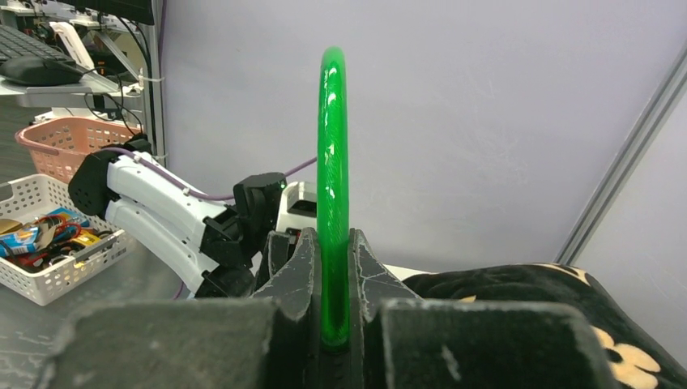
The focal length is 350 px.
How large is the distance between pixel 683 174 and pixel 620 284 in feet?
0.799

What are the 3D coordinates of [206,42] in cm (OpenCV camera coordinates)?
(-27.1, -30.6, 69.5)

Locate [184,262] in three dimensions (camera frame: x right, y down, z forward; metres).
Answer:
(-0.242, 0.102, 0.536)

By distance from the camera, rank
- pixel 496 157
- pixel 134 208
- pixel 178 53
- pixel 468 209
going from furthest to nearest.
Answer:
pixel 468 209 > pixel 496 157 > pixel 178 53 > pixel 134 208

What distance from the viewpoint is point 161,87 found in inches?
28.74

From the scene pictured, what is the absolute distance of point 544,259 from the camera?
90.1cm

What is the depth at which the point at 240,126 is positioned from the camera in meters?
0.776

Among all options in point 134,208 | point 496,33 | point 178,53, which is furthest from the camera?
point 178,53

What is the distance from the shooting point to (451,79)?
703mm

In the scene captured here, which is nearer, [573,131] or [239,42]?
[239,42]

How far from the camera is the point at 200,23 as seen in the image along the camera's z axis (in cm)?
67.8

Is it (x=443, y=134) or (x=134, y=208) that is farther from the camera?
(x=443, y=134)

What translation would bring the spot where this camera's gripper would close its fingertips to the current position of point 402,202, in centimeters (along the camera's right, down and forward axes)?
(14.7, -0.1, 69.6)

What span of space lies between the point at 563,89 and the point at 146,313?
2.766ft

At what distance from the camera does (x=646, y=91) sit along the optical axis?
0.693 metres

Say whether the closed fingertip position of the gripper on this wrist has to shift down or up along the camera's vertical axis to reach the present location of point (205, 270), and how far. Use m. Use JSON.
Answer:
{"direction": "down", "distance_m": 0.097}

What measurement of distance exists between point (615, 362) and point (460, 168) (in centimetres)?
44.7

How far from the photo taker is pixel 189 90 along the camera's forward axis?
743mm

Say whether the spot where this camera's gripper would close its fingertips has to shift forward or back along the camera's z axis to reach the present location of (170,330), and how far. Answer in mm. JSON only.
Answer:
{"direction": "back", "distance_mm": 117}

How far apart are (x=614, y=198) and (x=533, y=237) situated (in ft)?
0.621

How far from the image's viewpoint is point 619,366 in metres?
0.458

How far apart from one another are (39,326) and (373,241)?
67.7cm

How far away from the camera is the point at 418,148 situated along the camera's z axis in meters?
0.778

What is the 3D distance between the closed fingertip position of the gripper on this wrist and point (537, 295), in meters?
0.564

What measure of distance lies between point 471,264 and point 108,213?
81.8 centimetres

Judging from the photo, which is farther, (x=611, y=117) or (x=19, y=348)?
(x=611, y=117)

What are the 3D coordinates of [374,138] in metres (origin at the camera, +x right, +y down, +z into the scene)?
(0.073, -0.125, 0.773)
